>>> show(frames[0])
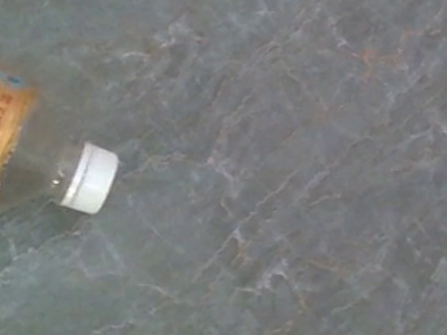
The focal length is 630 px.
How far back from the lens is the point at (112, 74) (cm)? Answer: 36
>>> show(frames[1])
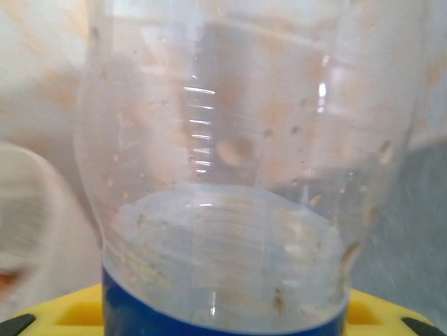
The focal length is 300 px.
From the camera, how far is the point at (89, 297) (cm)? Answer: 7
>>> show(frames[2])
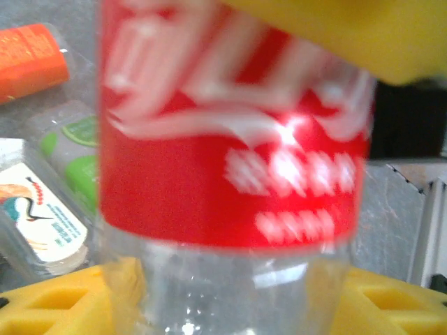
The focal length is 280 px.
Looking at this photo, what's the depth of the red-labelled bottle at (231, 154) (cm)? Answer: 6
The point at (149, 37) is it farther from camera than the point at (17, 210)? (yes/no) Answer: No
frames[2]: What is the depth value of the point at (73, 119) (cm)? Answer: 23
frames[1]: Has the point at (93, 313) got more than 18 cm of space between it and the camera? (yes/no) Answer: No
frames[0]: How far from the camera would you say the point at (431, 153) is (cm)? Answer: 44
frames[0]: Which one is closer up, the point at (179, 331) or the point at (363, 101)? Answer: point at (179, 331)
